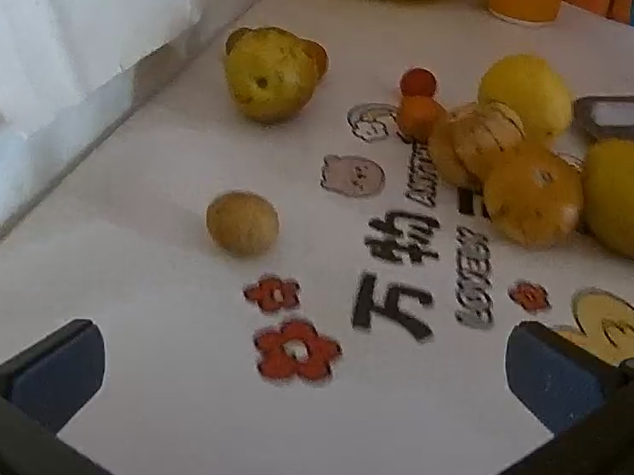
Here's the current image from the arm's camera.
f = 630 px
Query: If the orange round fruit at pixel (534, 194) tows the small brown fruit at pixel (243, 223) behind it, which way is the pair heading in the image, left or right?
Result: Right
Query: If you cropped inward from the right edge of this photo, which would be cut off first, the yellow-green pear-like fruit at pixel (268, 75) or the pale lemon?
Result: The pale lemon
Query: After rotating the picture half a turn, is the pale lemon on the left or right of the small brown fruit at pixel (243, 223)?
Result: Left
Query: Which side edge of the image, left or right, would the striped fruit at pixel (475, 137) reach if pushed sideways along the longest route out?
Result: Left
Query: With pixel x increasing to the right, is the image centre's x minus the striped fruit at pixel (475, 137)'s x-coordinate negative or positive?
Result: Negative
